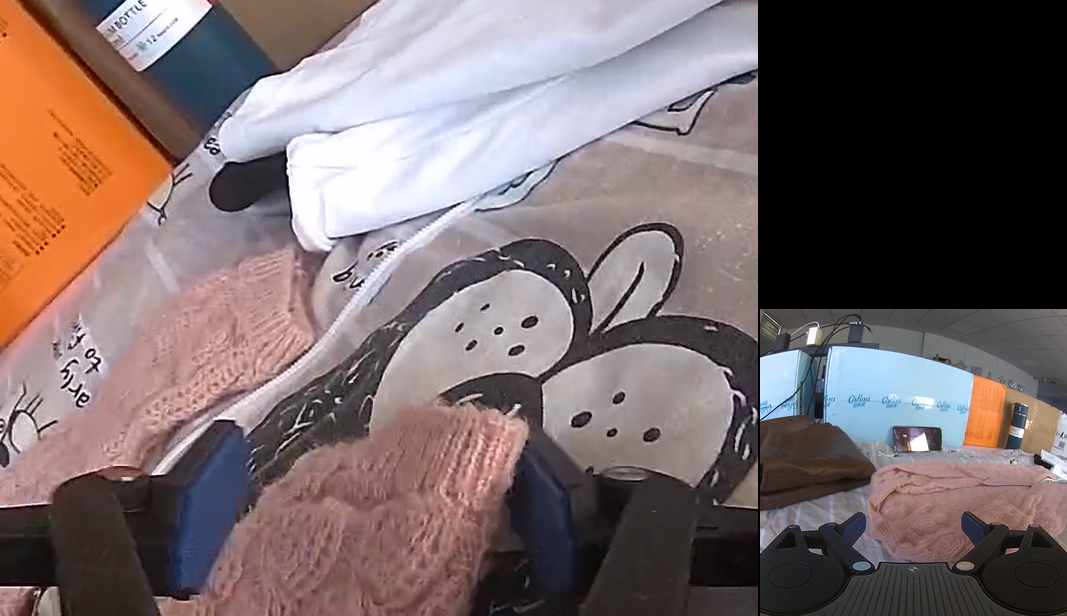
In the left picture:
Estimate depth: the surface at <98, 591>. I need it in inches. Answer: Its depth is about 2.8 in.
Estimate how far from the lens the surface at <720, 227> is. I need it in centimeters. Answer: Approximately 16.9 cm.
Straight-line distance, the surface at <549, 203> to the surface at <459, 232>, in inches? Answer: I'd say 1.2 in.
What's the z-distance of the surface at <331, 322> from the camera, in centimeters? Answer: Roughly 25.1 cm.
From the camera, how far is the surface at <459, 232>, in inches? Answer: Estimated at 9.4 in.
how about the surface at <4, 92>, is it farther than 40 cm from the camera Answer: Yes
